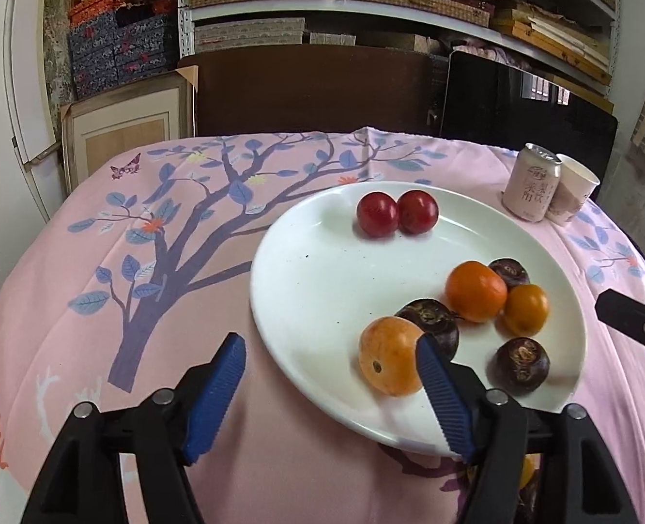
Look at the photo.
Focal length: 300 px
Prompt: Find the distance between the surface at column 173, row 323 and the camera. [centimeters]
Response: 19.7 cm.

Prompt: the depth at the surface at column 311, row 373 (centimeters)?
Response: 15.1 cm.

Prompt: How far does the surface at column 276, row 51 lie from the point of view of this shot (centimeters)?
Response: 81.6 cm.

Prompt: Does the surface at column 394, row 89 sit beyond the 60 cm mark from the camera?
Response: Yes.

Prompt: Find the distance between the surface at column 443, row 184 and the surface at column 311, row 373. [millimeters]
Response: 311 mm.

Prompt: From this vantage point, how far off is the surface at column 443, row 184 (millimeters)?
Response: 360 mm.

